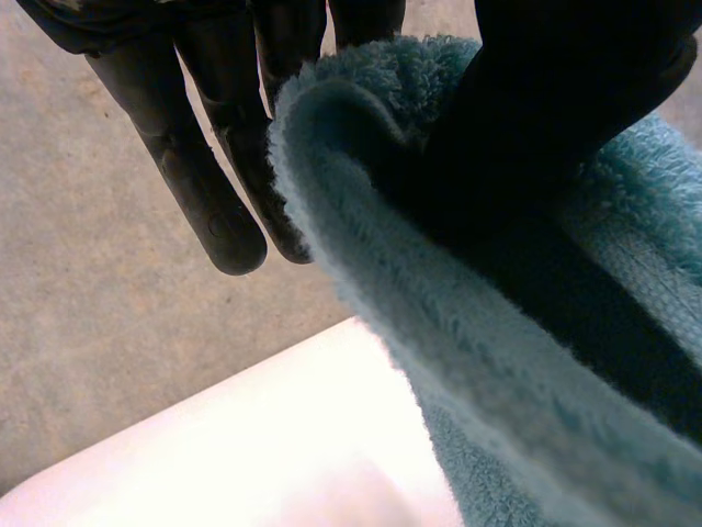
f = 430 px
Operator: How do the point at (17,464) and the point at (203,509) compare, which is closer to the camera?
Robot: the point at (203,509)
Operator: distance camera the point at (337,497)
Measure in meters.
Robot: 0.314 meters
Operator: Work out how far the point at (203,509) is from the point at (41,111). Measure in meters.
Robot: 0.486 meters
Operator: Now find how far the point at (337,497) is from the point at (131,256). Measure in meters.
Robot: 0.409 meters
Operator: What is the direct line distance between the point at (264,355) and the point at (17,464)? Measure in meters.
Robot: 0.333 meters
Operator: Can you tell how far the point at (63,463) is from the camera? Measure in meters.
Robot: 0.546 meters
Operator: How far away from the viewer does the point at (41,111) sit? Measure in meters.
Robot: 0.509 meters
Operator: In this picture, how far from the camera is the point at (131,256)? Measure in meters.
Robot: 0.555 meters
